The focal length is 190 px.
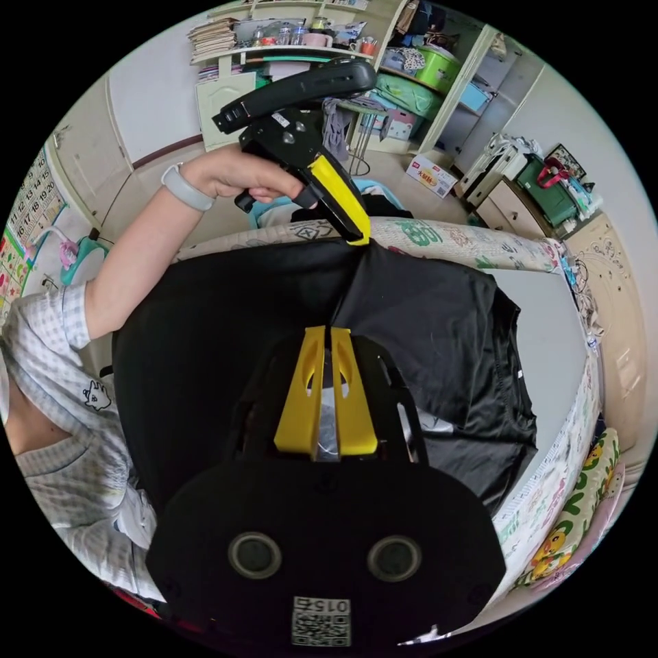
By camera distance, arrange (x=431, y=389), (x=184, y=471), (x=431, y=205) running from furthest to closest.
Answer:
(x=431, y=205), (x=431, y=389), (x=184, y=471)

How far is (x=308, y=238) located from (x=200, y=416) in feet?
0.961

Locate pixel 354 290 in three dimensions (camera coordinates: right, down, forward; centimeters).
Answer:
(3.2, -5.6, 24.9)

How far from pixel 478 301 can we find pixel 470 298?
0.061 feet

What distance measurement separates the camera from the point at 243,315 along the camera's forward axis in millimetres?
222

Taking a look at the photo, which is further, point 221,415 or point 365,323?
point 365,323

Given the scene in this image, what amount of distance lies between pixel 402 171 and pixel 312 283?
1.992m

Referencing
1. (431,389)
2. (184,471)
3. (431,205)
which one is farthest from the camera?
(431,205)

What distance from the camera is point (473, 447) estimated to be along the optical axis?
8.80 inches

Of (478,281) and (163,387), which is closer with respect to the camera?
(163,387)

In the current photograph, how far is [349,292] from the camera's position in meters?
0.246

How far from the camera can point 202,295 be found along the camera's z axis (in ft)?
0.727

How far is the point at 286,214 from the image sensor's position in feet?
2.119

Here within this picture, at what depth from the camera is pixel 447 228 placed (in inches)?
16.06

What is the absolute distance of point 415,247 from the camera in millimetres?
338

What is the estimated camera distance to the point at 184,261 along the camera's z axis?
0.233 metres

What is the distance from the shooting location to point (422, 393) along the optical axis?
0.232 meters

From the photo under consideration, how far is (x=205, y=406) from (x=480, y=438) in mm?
396

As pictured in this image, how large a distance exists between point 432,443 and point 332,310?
220mm

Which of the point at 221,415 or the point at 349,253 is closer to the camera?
the point at 221,415

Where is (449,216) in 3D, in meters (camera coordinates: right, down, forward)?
(1.003, -0.990, 1.277)

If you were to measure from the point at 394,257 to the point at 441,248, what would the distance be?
173 mm

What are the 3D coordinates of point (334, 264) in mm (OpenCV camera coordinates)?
(6, -98, 264)
